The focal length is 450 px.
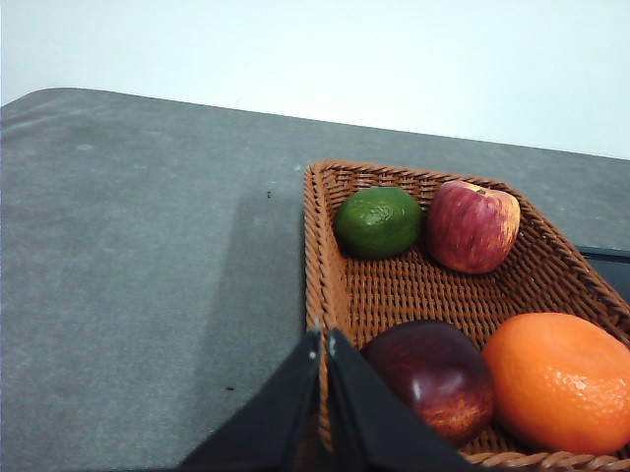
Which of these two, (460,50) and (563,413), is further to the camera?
(460,50)

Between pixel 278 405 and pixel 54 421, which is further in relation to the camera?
pixel 54 421

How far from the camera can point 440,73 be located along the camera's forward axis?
27.05 inches

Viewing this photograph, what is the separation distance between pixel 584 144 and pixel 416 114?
11.73 inches

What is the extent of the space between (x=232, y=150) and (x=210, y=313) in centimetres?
30.3

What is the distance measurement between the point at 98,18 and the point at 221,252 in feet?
1.531

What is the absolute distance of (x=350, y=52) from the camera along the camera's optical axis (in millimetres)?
664

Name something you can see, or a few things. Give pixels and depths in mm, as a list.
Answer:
- basket (412, 291): 343 mm
- orange fruit (559, 379): 209 mm
- egg (436, 379): 195 mm
- red-yellow apple (472, 226): 336 mm

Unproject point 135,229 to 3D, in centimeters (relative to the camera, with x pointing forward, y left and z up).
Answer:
(37.9, 16.2, 0.5)

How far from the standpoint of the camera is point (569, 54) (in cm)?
67.8

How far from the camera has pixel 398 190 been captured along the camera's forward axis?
0.368 m

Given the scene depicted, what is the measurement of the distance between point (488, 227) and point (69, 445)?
292 millimetres

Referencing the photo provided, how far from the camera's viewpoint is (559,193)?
60.2 centimetres

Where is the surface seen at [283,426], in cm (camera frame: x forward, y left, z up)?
(7.9, 0.8, -3.4)

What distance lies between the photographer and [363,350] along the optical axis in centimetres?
21.9

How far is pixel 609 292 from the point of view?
28.7 centimetres

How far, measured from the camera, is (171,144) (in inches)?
21.74

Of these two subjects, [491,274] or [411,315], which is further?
[491,274]
